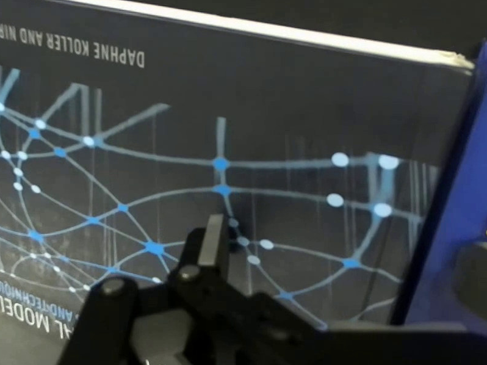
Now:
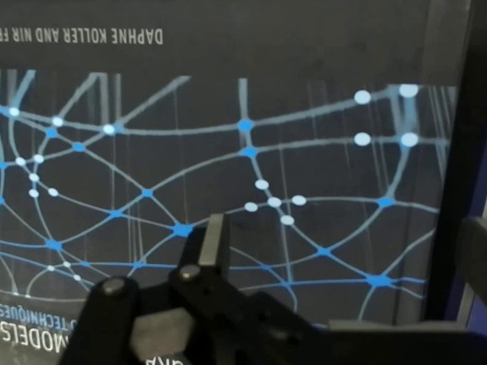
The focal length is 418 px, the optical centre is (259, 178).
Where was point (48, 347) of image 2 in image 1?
[30, 322]
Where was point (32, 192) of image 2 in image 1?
[17, 185]
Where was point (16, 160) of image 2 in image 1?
[2, 153]
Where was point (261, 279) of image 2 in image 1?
hidden
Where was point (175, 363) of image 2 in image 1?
hidden
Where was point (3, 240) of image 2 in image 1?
out of view
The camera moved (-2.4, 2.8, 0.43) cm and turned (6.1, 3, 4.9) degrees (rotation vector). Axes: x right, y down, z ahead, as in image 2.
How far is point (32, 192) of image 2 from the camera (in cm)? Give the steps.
Match in image 1: (17, 185)
Lens distortion: small
With the camera's turn undone = (17, 185) rotated by (-6.1, -3, -4.9) degrees = (-12, 253)
Disparity in y = 253 − 192 = 61 px
Pixels from centre = 253 − 178 = 75 px
Depth = (focal length × move down − pixels from centre × move ahead) ÷ disparity = (418 × 2.8 − 75 × 0.43) ÷ 61 = (1170.4 − 32.25) ÷ 61 = 1138.15 ÷ 61 = 18.7 cm
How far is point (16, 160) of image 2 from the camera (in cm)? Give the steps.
Match in image 1: (2, 153)
Lens distortion: small
With the camera's turn undone = (2, 153) rotated by (-6.1, -3, -4.9) degrees = (-29, 221)
Disparity in y = 221 − 160 = 61 px
Pixels from centre = 221 − 178 = 43 px
Depth = (focal length × move down − pixels from centre × move ahead) ÷ disparity = (418 × 2.8 − 43 × 0.43) ÷ 61 = (1170.4 − 18.49) ÷ 61 = 1151.91 ÷ 61 = 18.9 cm
